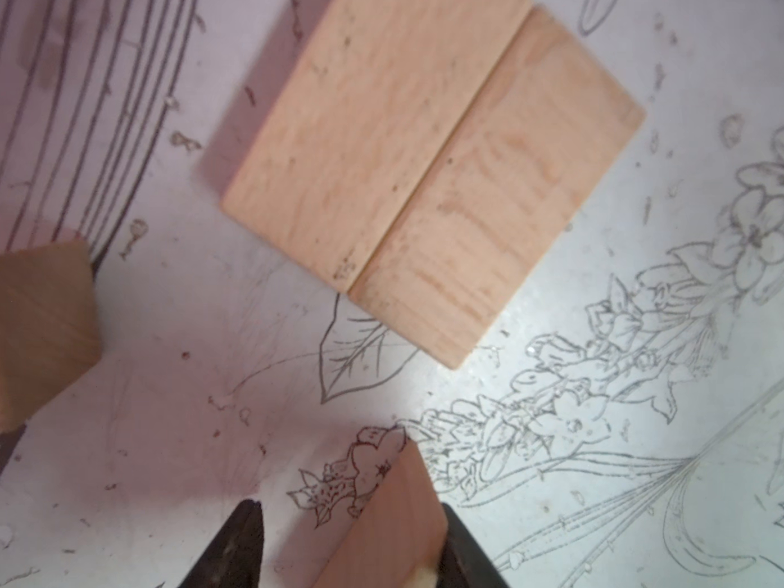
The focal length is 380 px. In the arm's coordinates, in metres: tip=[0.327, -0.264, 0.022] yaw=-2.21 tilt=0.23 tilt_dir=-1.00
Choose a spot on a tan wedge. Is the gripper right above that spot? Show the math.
Tan wedge: at (380, 557)
Where the gripper would land: (344, 490)
Error right in the picture ~ 0.007 m
Error up in the picture ~ -0.004 m
Picture right, in the arm's axes = (cos(yaw), sin(yaw)) = (cos(-2.21), sin(-2.21)) = (-0.597, -0.803)
Picture up, in the arm's axes = (-sin(yaw), cos(yaw)) = (0.803, -0.597)
Move = error right * picture right + error up * picture up = 0.007 * (-0.597, -0.803) + (-0.004) * (0.803, -0.597) = (-0.007, -0.003) m
New position = tip + move = (0.327, -0.264) + (-0.007, -0.003) = (0.320, -0.267) m
Length of the move = sqrt((-0.007)**2 + (-0.003)**2) = 0.008 m
Lined up (within 0.02 m)? 0.008 < 0.02, so yes
